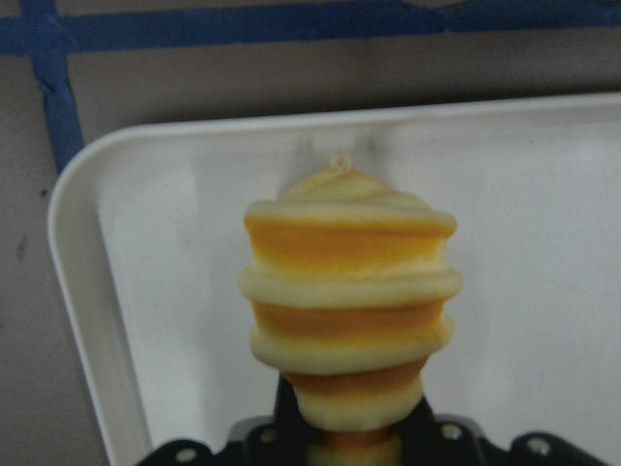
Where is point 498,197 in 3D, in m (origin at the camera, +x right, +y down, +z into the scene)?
(0.061, -0.012, 0.148)

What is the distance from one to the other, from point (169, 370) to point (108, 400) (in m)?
0.02

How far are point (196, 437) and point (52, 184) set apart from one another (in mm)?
107

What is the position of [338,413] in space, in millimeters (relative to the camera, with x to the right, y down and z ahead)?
(7, 47, 117)

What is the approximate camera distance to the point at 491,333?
0.16 m

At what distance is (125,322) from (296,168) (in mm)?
81

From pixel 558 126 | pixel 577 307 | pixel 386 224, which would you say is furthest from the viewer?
pixel 577 307

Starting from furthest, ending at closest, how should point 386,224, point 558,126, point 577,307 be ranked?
1. point 577,307
2. point 558,126
3. point 386,224

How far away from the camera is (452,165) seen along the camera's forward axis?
143mm

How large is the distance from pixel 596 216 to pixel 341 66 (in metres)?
0.10

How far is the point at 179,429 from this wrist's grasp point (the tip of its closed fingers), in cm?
6.7

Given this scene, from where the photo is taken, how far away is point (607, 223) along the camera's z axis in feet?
0.50

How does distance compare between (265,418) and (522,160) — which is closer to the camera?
(265,418)

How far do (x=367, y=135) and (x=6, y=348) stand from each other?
0.15 meters

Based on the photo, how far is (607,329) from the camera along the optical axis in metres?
0.17

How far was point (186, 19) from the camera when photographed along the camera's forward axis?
128mm

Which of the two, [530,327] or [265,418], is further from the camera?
[530,327]

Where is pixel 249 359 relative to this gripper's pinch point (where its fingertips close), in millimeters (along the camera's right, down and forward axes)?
(-35, -11, 5)

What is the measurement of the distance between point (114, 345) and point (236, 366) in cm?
4.3

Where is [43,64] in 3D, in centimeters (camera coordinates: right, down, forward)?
(-7.8, -4.9, 13.1)

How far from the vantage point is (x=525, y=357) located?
0.552 feet

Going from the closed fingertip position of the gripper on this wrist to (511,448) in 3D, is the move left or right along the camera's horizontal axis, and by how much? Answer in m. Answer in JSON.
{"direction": "right", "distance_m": 0.035}

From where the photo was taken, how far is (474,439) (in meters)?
0.11

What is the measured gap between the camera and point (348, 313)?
114 mm

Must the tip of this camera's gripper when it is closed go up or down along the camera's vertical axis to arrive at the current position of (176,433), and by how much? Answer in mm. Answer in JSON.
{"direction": "down", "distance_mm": 20}

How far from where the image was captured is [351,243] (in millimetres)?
115

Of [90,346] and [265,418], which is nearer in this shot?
[265,418]
